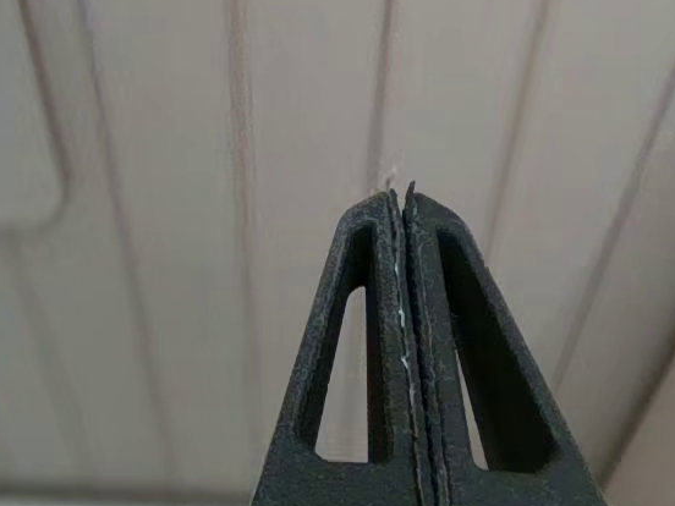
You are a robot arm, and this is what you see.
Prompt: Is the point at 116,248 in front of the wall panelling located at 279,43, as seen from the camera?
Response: No.

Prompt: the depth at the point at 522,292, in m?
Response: 0.875 meters.

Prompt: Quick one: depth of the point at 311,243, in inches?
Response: 32.8 inches.

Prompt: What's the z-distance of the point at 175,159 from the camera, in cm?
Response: 76.3 centimeters.

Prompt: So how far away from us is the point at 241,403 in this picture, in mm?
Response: 1041 millimeters.

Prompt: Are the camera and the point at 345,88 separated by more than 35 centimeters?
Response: Yes.

